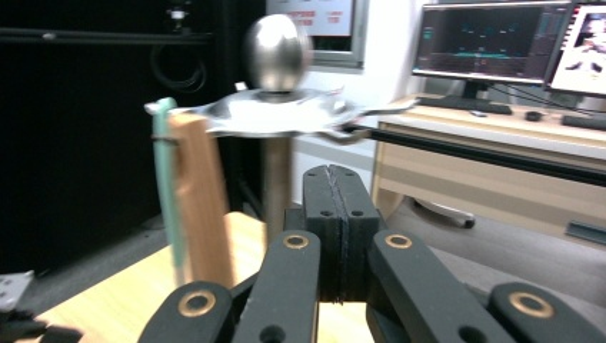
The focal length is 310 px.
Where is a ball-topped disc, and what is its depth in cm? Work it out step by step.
Position in the image: (279, 42)
Edge pixels: (247, 53), (310, 53)
Apparent size = 310 - 247 = 63 px
Physical size ~ 2.9 cm
Distance from the camera = focal length * physical size / apparent size = 310 * 2.9 / 63 = 14.3 cm
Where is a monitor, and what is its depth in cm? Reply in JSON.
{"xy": [486, 40], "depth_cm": 147.7}
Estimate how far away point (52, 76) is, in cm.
114.5
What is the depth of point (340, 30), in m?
1.443
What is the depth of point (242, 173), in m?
1.753
